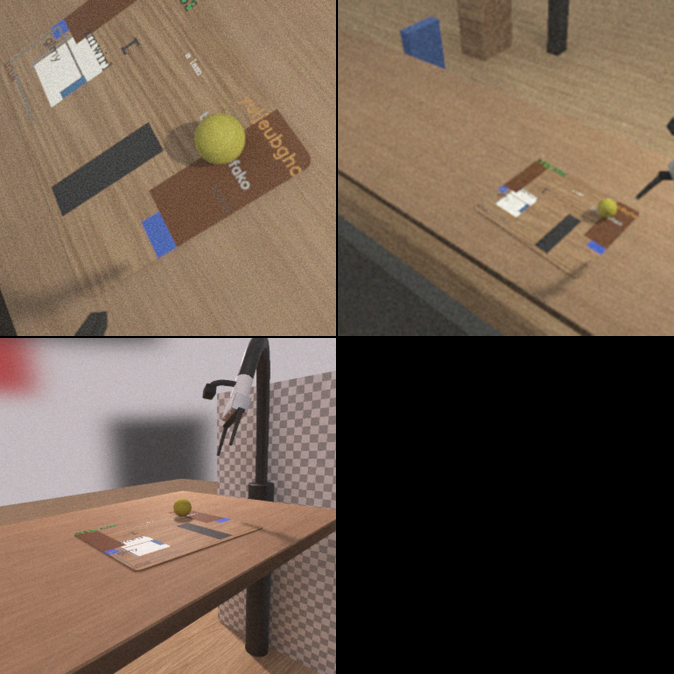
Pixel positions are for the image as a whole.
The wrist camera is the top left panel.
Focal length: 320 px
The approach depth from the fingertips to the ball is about 14.1 centimeters.
